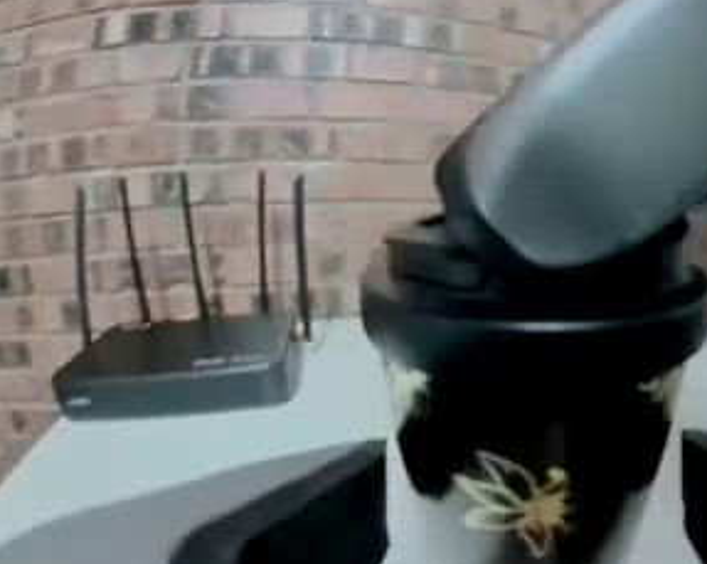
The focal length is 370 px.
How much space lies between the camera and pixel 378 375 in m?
0.418

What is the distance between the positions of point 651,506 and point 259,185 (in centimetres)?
53.9

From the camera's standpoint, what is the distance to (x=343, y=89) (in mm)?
543

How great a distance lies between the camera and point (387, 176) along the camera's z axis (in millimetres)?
573

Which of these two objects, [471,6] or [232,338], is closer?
[232,338]

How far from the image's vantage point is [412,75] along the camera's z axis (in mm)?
535

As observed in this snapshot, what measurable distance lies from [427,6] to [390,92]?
0.159 metres

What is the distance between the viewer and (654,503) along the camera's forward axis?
162 mm

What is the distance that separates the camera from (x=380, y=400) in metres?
0.366

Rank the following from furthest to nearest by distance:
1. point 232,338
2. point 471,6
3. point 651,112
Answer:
point 471,6
point 232,338
point 651,112

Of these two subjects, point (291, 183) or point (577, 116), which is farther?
point (291, 183)

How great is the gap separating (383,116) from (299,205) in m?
0.210

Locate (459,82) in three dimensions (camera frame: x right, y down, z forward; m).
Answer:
(0.149, -0.323, 0.535)

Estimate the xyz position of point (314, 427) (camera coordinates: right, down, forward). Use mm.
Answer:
(-39, 127, 337)

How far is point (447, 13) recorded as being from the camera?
0.508 m

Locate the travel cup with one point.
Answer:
[565,407]

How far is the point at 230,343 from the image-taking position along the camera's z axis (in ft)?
1.387
